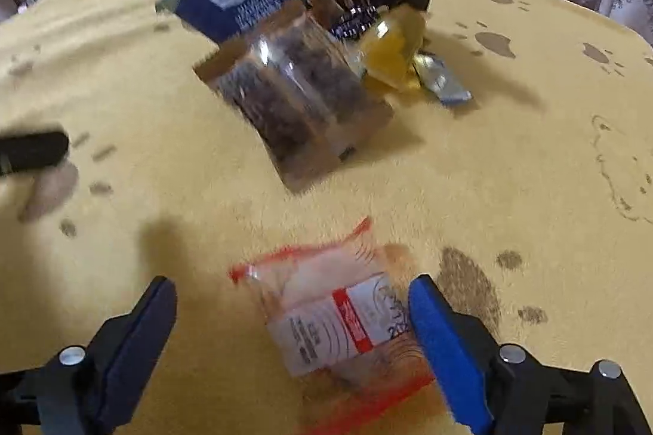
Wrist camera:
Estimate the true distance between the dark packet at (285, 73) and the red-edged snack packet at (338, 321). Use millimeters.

approximately 111 millimeters

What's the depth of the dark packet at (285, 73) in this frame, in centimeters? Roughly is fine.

approximately 16 centimeters

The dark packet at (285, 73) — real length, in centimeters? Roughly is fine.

approximately 8 centimeters

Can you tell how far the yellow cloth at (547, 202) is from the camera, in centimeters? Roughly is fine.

approximately 15 centimeters

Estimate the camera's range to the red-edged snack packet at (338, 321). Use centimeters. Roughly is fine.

approximately 10 centimeters

